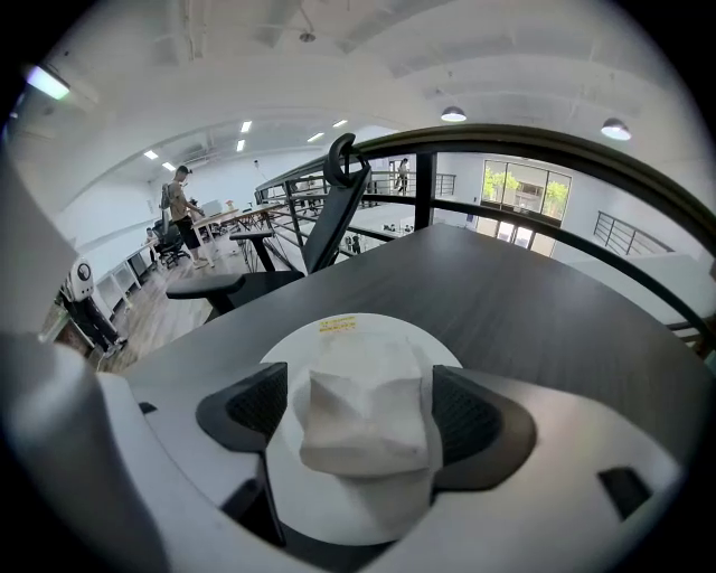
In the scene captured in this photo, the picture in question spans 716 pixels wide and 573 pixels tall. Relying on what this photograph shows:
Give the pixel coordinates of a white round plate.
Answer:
(337, 337)

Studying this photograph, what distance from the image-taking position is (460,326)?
143 millimetres

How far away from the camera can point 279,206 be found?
56.61 inches

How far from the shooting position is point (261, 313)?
0.580ft

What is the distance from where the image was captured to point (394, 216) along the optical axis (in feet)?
15.82

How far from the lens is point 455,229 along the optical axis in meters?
0.36

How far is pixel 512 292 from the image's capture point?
17.3 centimetres

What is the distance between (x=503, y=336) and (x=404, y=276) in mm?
131

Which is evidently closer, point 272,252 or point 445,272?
point 445,272

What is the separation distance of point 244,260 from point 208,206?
4.280 feet

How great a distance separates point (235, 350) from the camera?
136 mm

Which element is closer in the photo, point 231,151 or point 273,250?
point 273,250

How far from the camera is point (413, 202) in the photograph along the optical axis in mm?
567

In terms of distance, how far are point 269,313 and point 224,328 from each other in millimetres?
56

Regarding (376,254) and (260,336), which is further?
(376,254)

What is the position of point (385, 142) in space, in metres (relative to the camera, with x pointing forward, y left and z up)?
(0.485, -0.095, 0.502)

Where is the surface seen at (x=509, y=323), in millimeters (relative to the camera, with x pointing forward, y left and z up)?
(136, -153, -38)

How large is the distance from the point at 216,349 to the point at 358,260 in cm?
21.7
